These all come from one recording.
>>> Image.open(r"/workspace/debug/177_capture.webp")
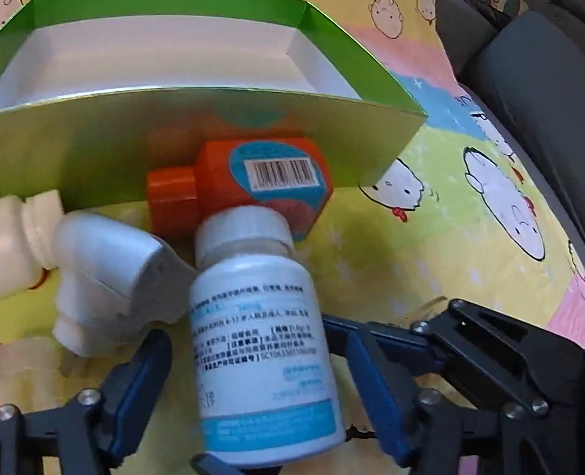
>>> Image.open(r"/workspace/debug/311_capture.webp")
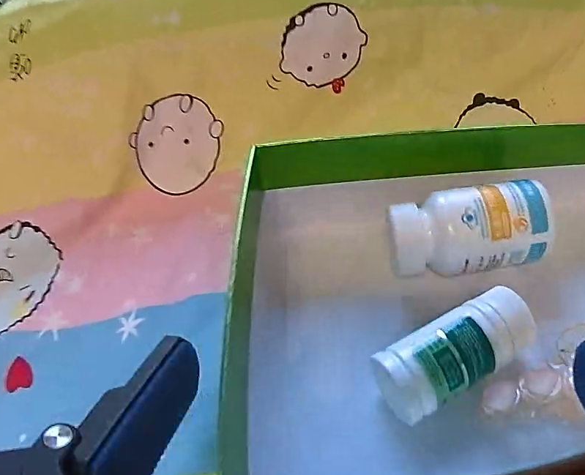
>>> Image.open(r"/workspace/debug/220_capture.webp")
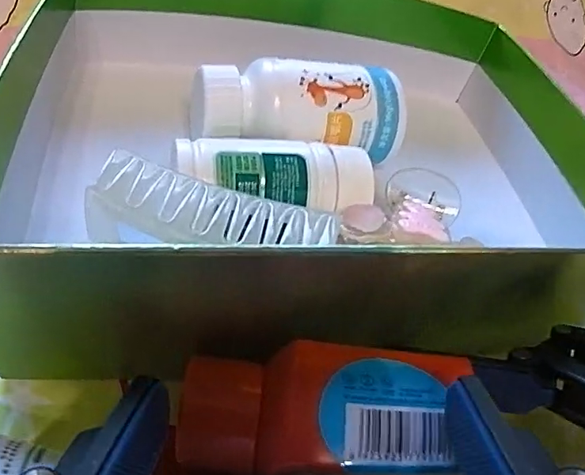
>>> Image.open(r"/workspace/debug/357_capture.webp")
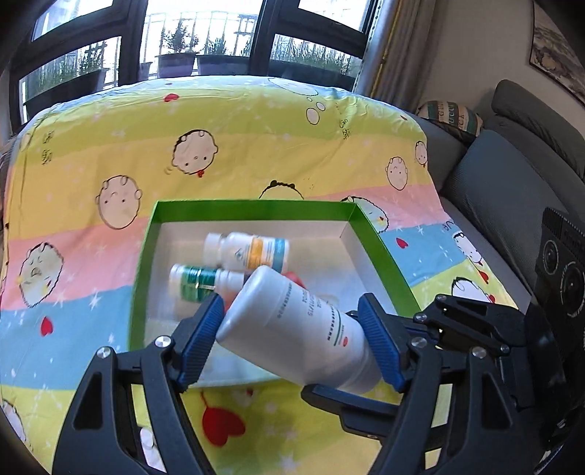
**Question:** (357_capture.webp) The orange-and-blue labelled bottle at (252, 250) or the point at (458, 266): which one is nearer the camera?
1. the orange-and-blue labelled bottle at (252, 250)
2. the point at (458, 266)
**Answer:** 1. the orange-and-blue labelled bottle at (252, 250)

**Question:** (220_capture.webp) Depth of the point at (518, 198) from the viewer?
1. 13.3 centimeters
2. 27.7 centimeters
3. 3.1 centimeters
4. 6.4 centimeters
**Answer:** 2. 27.7 centimeters

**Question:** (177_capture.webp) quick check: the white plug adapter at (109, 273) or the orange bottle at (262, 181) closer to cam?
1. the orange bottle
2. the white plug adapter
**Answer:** 2. the white plug adapter

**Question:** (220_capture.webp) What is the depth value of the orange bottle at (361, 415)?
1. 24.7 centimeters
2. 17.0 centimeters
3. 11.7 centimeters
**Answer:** 3. 11.7 centimeters

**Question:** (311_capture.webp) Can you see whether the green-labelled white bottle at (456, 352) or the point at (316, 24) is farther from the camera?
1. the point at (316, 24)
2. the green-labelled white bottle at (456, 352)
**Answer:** 1. the point at (316, 24)

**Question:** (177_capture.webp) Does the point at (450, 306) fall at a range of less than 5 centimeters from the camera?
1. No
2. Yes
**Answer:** 1. No

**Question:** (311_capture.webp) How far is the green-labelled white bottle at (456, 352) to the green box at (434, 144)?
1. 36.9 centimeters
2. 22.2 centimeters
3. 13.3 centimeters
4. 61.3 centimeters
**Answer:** 3. 13.3 centimeters

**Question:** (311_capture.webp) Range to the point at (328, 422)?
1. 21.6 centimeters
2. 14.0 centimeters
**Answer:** 1. 21.6 centimeters

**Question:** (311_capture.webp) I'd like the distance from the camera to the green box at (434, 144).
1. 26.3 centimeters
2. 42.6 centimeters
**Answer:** 1. 26.3 centimeters

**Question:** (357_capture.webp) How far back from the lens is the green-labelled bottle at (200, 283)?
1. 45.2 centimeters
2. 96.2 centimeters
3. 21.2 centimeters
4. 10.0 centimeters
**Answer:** 3. 21.2 centimeters

